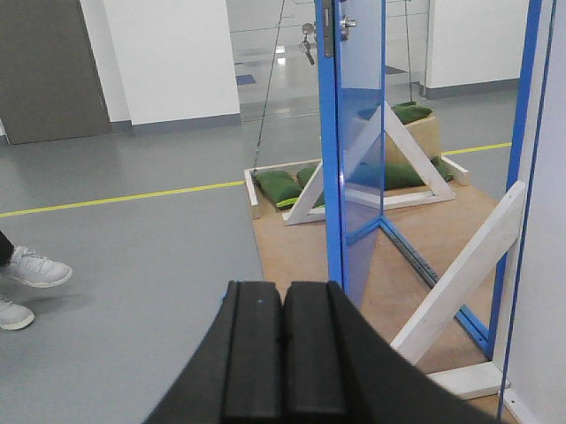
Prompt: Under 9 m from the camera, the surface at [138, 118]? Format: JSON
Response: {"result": true}

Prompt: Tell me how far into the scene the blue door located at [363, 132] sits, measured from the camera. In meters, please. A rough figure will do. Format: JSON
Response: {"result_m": 1.32}

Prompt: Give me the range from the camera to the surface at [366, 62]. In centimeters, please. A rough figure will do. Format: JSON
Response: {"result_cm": 135}

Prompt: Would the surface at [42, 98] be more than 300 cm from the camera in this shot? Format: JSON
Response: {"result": true}

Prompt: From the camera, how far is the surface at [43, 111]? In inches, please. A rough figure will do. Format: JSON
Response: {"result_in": 164}

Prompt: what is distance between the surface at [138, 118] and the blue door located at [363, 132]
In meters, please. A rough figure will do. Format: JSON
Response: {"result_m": 3.18}

